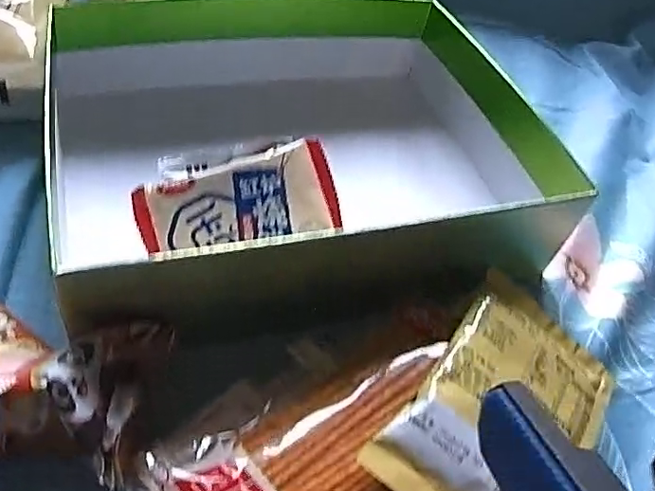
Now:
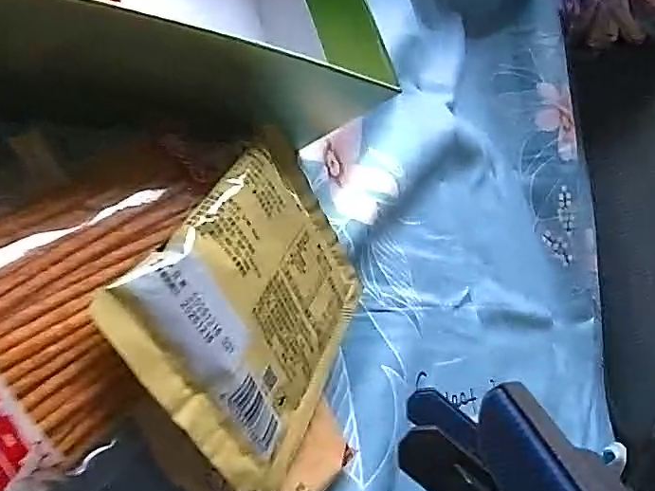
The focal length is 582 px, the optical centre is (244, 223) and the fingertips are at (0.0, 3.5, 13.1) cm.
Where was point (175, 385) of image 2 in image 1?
out of view
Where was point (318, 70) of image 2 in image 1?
[524, 211]
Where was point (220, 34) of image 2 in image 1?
[432, 221]
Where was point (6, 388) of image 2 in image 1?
out of view
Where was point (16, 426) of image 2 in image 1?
out of view
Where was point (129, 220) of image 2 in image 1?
[387, 385]
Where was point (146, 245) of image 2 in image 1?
[402, 401]
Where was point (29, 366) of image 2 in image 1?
out of view
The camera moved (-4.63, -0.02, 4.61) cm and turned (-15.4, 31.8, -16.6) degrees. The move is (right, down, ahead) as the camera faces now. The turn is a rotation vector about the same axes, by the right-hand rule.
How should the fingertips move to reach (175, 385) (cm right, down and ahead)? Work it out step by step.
In image 1: out of view, so can't triangulate
Depth ≈ 16.2 cm
Right of the camera ≈ -2.0 cm
Down from the camera ≈ 4.7 cm
Offset = (right, down, depth) − fingertips = (-2.0, 4.7, 16.2) − (0.0, 3.5, 13.1) = (-2.0, 1.2, 3.1) cm
Between the fingers? no
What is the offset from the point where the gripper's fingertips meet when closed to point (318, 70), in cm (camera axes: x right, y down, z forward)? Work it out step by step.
In image 1: (524, 211)
Lens distortion: too large to triangulate
Depth ≈ 22.8 cm
Right of the camera ≈ 3.0 cm
Down from the camera ≈ -6.2 cm
Offset = (right, down, depth) − fingertips = (3.0, -6.2, 22.8) − (0.0, 3.5, 13.1) = (3.0, -9.7, 9.7) cm
Between the fingers? no
